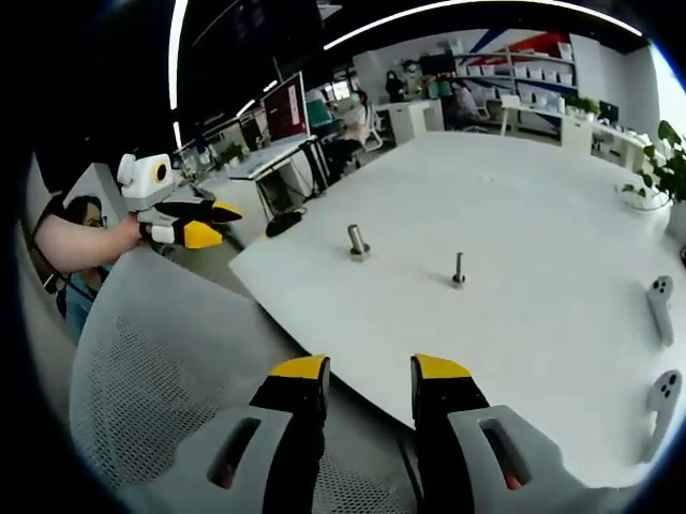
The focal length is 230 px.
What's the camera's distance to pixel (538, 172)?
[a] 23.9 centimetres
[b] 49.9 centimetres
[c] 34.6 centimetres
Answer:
[b] 49.9 centimetres
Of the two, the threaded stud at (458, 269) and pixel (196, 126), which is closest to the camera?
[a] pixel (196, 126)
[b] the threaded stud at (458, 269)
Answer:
[b] the threaded stud at (458, 269)
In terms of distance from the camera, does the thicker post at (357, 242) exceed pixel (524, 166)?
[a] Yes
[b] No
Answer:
[b] No
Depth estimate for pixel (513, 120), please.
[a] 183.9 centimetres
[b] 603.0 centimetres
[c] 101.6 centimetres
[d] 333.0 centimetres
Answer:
[d] 333.0 centimetres
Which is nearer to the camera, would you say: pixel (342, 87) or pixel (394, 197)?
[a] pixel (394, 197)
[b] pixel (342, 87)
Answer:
[a] pixel (394, 197)
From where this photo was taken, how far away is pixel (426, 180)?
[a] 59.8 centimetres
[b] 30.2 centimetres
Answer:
[a] 59.8 centimetres
